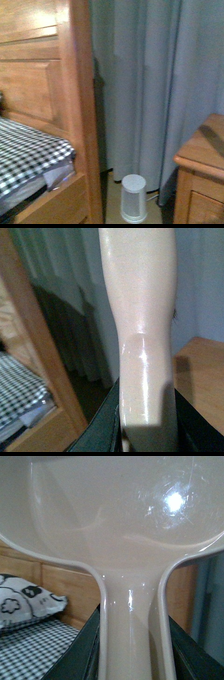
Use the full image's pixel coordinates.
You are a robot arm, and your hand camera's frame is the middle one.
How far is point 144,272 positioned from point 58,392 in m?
0.526

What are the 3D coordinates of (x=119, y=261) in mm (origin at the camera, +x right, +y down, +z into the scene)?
(3, -36, 86)

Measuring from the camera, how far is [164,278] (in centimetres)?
8.1

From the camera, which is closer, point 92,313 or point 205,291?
point 205,291

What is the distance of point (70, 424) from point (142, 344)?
0.586m

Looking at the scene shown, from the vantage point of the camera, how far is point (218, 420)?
40.1 cm

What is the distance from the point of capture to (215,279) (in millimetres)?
553

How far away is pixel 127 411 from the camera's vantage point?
7.0cm

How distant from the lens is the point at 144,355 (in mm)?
74

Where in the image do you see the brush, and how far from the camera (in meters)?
(139, 298), 0.080 meters

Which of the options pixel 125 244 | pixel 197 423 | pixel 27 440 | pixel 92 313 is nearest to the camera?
pixel 197 423

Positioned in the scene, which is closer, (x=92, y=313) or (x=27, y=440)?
(x=27, y=440)

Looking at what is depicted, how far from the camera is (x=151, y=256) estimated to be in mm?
82

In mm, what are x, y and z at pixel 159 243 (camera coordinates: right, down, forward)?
(21, -43, 82)

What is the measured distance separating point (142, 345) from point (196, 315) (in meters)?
0.680

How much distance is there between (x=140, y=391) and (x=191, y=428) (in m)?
0.022

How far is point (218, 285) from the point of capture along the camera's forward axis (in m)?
0.556

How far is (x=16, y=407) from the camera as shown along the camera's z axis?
1.896 feet
